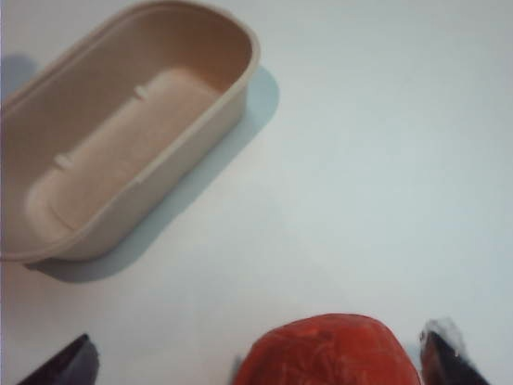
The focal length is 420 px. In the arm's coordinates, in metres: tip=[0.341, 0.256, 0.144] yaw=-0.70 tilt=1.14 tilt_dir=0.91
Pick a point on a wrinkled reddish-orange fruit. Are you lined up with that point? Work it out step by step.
Wrinkled reddish-orange fruit: pixel (335, 355)
Where the gripper would land if it went straight down: (286, 375)
Error right in the image ~ 0.015 m
Error up in the image ~ 0.006 m
Image right, in the arm's axes = (cos(yaw), sin(yaw)) = (cos(-0.70), sin(-0.70)) = (0.765, -0.644)
Image up, in the arm's axes = (-sin(yaw), cos(yaw)) = (0.644, 0.765)
Move = error right * image right + error up * image up = 0.015 * (0.765, -0.644) + 0.006 * (0.644, 0.765) = (0.015, -0.005) m
Target = tip + move = (0.341, 0.256) + (0.015, -0.005) = (0.356, 0.251) m
Distance to move = sqrt(0.015**2 + (-0.005)**2) = 0.016 m
Lined up (within 0.02 m)? 0.016 < 0.02, so yes
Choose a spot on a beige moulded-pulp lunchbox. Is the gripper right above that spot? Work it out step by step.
Beige moulded-pulp lunchbox: pixel (106, 130)
Where the gripper would land if it went straight down: (286, 375)
Error right in the image ~ -0.141 m
Error up in the image ~ 0.163 m
Image right, in the arm's axes = (cos(yaw), sin(yaw)) = (cos(-0.70), sin(-0.70)) = (0.765, -0.644)
Image up, in the arm's axes = (-sin(yaw), cos(yaw)) = (0.644, 0.765)
Move = error right * image right + error up * image up = -0.141 * (0.765, -0.644) + 0.163 * (0.644, 0.765) = (-0.003, 0.215) m
Target = tip + move = (0.341, 0.256) + (-0.003, 0.215) = (0.338, 0.471) m
Distance to move = sqrt((-0.003)**2 + 0.215**2) = 0.215 m
Lined up (within 0.02 m)? 0.215 >= 0.02, so no
